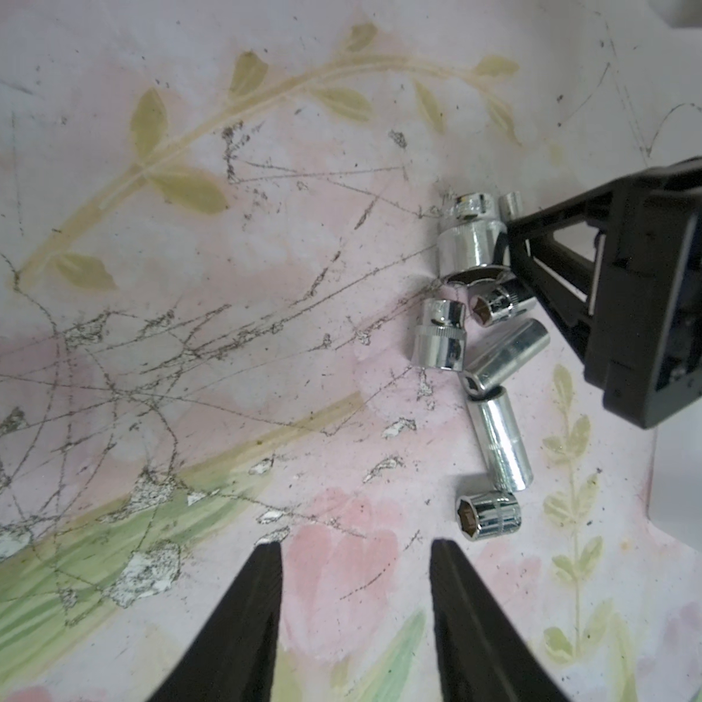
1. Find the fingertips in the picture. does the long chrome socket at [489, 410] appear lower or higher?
higher
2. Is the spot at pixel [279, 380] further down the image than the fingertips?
no
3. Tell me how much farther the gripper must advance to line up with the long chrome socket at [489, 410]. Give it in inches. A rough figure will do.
4
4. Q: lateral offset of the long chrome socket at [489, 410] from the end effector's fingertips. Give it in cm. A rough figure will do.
6 to the right
